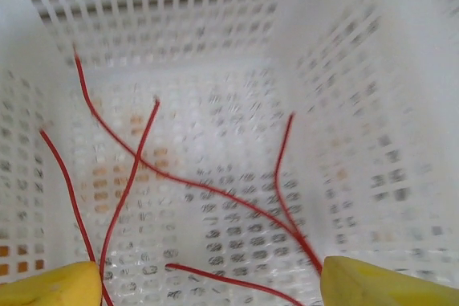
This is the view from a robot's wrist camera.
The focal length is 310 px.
[request] What is the full left/right, up/down, forward/back move of the jaws toward the white basket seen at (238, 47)?
[reply] 2.5 centimeters right, 4.3 centimeters up, 19.9 centimeters forward
